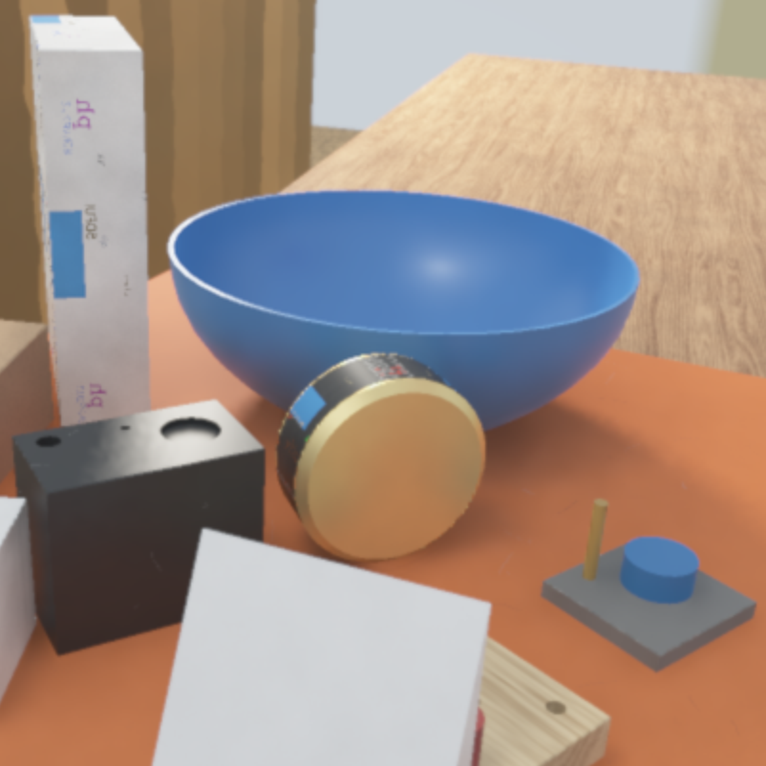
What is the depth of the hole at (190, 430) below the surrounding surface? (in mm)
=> 3 mm
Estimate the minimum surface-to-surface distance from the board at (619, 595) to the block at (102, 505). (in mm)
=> 114 mm
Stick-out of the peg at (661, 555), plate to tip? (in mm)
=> 13 mm
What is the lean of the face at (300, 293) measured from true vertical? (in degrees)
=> 44°
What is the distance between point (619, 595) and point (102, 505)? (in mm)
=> 208 mm
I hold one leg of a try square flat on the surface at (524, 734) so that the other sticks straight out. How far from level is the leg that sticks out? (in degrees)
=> 90°
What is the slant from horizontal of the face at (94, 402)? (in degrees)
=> 90°
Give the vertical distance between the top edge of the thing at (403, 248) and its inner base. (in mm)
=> 78 mm
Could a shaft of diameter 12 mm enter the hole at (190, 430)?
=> Yes
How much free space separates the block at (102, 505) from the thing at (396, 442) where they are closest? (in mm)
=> 19 mm
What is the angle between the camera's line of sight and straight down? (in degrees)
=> 66°
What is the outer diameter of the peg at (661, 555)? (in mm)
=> 30 mm
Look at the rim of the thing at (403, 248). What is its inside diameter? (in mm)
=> 243 mm
